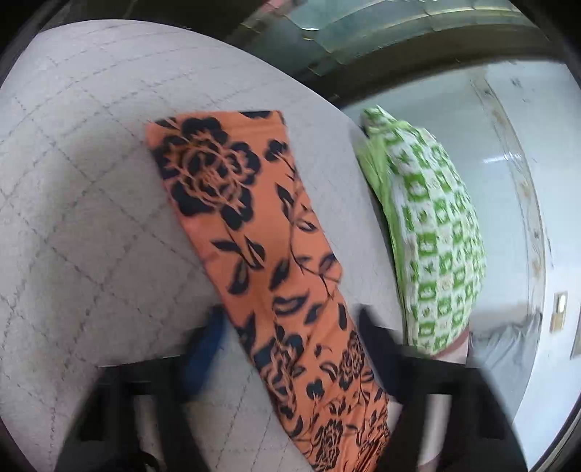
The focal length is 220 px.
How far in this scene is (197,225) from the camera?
107mm

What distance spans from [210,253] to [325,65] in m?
0.915

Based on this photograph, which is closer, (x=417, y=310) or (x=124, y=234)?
(x=124, y=234)

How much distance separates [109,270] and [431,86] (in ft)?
4.130

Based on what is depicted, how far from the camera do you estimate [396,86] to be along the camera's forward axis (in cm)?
74.1

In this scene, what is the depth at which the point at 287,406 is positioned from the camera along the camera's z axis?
4.49 inches

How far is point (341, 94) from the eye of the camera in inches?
32.53

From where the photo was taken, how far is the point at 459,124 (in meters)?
0.686

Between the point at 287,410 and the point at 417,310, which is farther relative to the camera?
the point at 417,310

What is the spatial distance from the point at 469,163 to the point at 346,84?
650mm

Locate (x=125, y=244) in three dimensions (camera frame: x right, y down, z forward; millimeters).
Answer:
(-103, -3, 114)

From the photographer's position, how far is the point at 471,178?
709mm

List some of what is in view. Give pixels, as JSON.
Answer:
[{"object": "orange floral sleeve", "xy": [254, 232]}, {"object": "green checked pillow", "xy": [432, 236]}]

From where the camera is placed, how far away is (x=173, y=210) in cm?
10.3

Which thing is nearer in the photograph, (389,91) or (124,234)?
(124,234)

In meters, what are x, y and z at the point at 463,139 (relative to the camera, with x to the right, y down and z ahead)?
(0.787, -0.501, 0.695)

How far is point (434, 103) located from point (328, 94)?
531mm

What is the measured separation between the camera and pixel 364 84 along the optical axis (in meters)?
0.754
